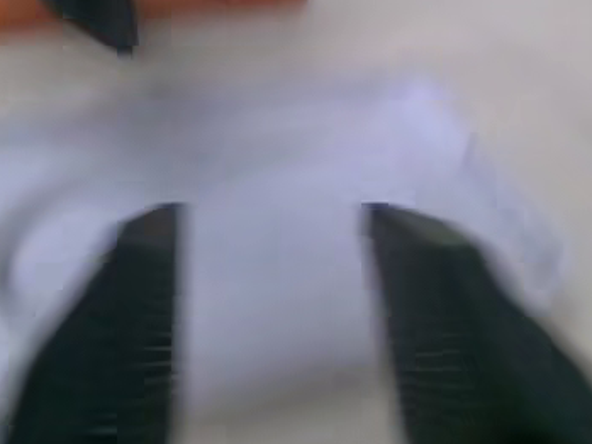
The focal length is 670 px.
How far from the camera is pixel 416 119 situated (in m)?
0.275

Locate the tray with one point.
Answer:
[243, 251]

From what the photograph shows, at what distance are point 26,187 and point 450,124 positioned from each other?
0.549ft

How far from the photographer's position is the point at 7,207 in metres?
0.198

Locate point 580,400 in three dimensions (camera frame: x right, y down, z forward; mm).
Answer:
(26, 16, 66)

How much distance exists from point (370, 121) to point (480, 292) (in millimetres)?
200

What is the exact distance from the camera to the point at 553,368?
6.8 centimetres

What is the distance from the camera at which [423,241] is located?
8.3 cm

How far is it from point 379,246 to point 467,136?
0.188 m

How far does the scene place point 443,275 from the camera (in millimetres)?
76

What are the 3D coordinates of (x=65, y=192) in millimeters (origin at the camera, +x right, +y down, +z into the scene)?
(-74, -9, 208)

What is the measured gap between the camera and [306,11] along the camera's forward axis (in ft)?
1.029

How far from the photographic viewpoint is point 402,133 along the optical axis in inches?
10.51

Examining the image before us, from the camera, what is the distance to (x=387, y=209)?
10.3cm

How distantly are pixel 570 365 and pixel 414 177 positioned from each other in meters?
0.185
